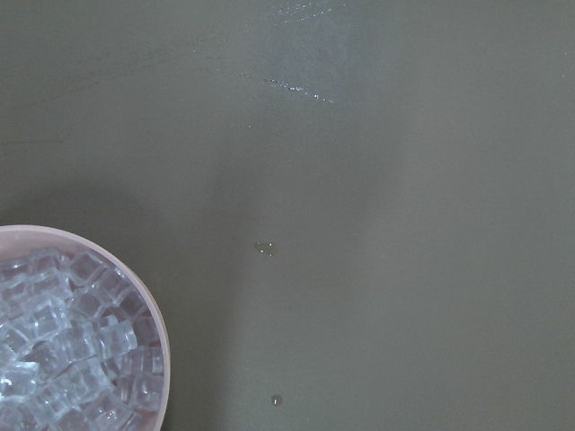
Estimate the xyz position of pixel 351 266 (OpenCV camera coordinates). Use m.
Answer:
(0.058, 0.048, 0.383)

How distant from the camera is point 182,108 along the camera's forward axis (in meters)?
0.389

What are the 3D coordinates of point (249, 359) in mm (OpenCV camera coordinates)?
(-35, 129, 369)

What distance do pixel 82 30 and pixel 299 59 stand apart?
0.207m

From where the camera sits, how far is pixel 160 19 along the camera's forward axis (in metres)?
0.397

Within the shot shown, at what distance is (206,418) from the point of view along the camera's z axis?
14.26 inches

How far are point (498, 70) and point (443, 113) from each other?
7.4cm

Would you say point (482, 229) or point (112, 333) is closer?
point (112, 333)

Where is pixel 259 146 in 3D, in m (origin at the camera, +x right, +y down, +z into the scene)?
(-0.028, -0.063, 0.390)

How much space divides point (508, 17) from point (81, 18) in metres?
0.421

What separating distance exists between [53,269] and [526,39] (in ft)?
1.585

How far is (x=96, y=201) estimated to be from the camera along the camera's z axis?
37.6cm

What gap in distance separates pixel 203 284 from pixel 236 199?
8.2 centimetres

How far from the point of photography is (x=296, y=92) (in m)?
0.398

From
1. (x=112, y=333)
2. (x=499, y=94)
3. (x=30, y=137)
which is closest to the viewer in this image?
(x=112, y=333)

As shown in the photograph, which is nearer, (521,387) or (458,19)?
(521,387)

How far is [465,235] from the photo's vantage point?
1.287 feet

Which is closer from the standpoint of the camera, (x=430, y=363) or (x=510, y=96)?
(x=430, y=363)

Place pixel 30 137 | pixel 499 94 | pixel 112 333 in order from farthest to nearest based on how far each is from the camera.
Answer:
pixel 499 94 → pixel 30 137 → pixel 112 333

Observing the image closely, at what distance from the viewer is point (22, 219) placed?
37.1cm

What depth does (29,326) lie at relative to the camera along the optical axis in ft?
0.995

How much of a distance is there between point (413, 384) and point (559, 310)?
0.513 ft

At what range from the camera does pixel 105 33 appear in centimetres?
39.3
